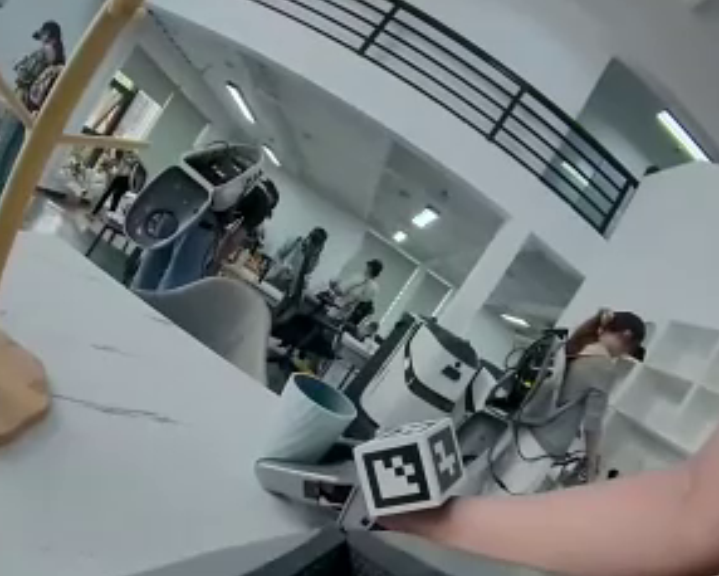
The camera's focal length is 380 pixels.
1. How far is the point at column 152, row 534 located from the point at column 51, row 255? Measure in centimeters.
54 cm
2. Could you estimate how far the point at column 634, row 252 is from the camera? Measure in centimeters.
291 cm
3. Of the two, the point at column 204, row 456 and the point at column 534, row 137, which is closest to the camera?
The point at column 204, row 456
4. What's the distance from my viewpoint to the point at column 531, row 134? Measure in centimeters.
354 cm
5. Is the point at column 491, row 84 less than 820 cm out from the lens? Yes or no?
Yes
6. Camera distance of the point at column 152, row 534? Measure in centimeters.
23 cm
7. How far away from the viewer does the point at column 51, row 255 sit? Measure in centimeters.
54 cm
